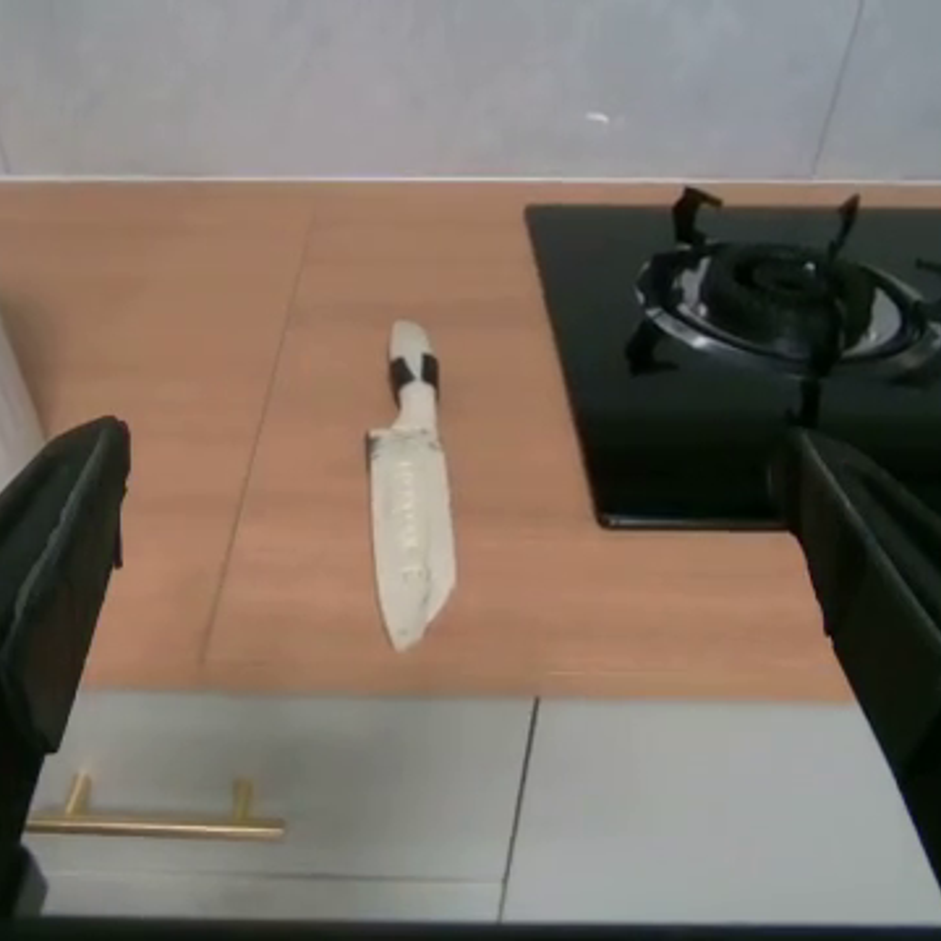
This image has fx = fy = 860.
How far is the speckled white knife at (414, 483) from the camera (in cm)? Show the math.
Real size ~ 4.2 cm
Edge pixels: (370, 487), (449, 481)
Size in the image = sqrt((449 - 370)**2 + (487 - 481)**2) = 79 px
Distance from the camera = focal length * real size / size in the image = 860 * 4.2 / 79 = 45.7 cm
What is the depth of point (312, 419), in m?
0.523
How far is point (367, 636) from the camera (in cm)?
38.9
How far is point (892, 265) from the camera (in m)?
0.672
